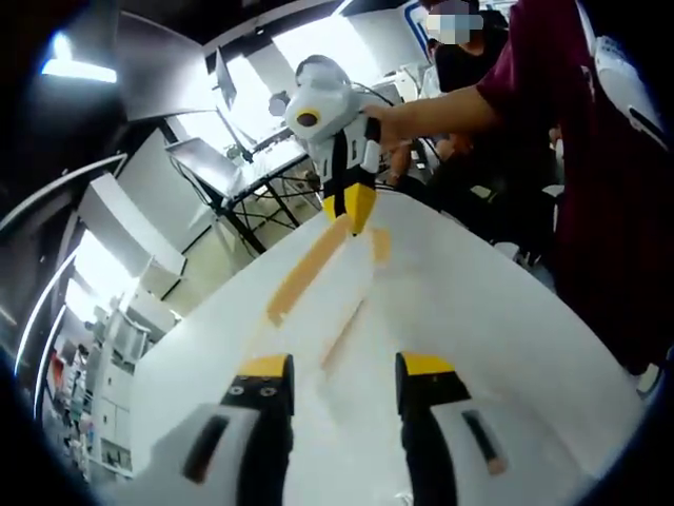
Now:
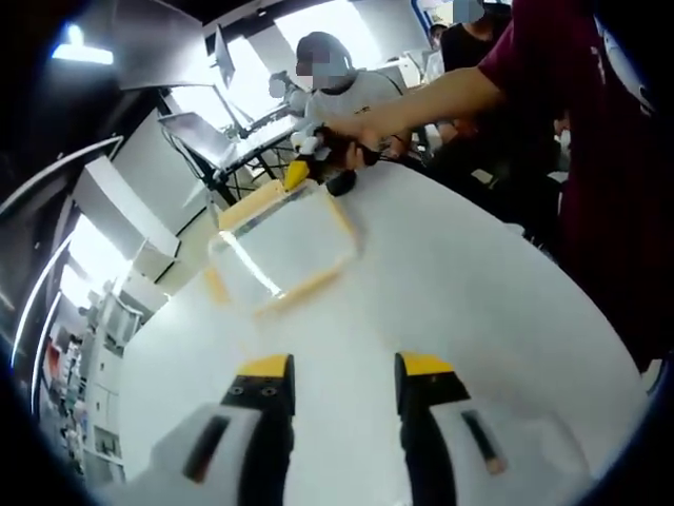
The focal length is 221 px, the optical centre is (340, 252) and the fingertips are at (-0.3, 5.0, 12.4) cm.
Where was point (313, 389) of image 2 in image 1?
[318, 396]
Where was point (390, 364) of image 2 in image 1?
[391, 365]
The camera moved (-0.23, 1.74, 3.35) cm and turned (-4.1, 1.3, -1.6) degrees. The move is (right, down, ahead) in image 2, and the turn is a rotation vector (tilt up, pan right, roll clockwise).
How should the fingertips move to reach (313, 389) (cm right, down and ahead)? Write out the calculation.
In image 1: (318, 396)
Lens distortion: too large to triangulate
Estimated depth ≈ 21.0 cm
Right of the camera ≈ -3.1 cm
Down from the camera ≈ 15.3 cm
Offset = (right, down, depth) - fingertips = (-3.1, 15.3, 21.0) - (-0.3, 5.0, 12.4) = (-2.8, 10.3, 8.6) cm
Between the fingers? no
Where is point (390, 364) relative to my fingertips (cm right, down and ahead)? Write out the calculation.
In image 1: (391, 365)
Lens distortion: too large to triangulate
Estimated depth ≈ 19.8 cm
Right of the camera ≈ 5.0 cm
Down from the camera ≈ 11.3 cm
Offset = (right, down, depth) - fingertips = (5.0, 11.3, 19.8) - (-0.3, 5.0, 12.4) = (5.3, 6.3, 7.4) cm
Between the fingers? no
